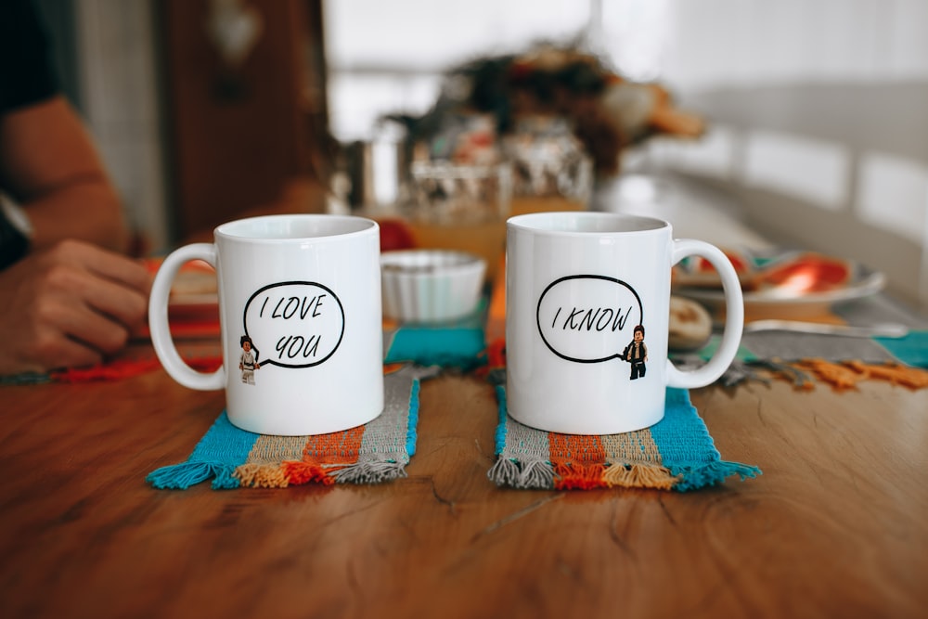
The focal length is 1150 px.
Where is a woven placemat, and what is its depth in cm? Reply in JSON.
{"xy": [307, 452], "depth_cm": 55.3}
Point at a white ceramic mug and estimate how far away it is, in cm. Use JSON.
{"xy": [599, 320], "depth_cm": 55.4}
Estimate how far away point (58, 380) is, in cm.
67.5
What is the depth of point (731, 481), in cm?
52.6
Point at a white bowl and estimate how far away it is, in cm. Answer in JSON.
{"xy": [431, 285], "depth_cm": 78.6}
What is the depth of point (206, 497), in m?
0.515
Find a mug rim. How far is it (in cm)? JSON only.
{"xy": [298, 216], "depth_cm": 61.2}
